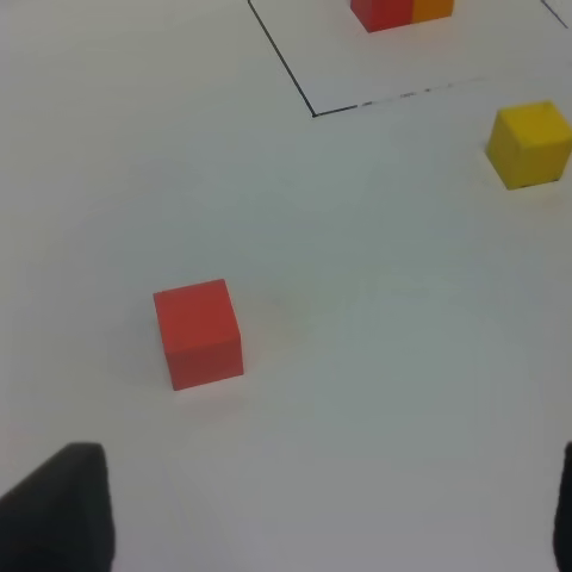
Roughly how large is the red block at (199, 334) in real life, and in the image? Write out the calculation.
Real size ≈ 5.4 cm
Edges: (188, 286), (211, 381)
Apparent size = √((211 - 188)² + (381 - 286)²) = 98 px
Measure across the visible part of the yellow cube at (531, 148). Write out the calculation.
Real size ≈ 5.4 cm
Edges: (524, 105), (538, 183)
Apparent size = √((538 - 524)² + (183 - 105)²) = 79 px
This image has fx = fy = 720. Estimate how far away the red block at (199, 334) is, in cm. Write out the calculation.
Distance = focal length · real size / apparent size = 720 · 5.4 / 98 = 39.7 cm
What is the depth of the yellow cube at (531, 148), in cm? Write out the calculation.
Distance = focal length · real size / apparent size = 720 · 5.4 / 79 = 49.2 cm
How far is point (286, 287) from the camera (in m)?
0.45
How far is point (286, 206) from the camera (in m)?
0.49
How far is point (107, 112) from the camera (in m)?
0.54
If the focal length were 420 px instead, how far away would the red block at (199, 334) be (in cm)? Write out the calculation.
Distance = focal length · real size / apparent size = 420 · 5.4 / 98 = 23.1 cm
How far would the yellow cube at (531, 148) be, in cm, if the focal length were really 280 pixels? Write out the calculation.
Distance = focal length · real size / apparent size = 280 · 5.4 / 79 = 19.1 cm
